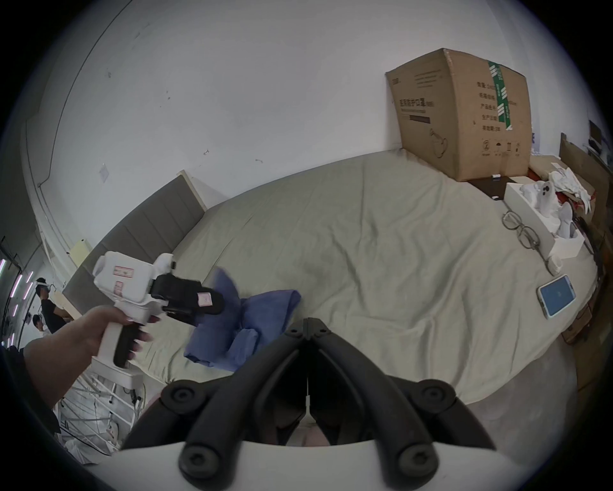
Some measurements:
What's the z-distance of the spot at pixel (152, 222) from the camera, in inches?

It's roughly 32.0 in from the lens.

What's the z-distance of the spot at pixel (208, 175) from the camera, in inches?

It's roughly 45.5 in from the lens.

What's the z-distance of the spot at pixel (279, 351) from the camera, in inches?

It's roughly 2.9 in from the lens.

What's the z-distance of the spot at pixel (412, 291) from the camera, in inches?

It's roughly 11.7 in from the lens.

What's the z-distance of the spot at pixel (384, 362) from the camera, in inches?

It's roughly 8.8 in from the lens.

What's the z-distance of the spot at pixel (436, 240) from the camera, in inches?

It's roughly 14.1 in from the lens.

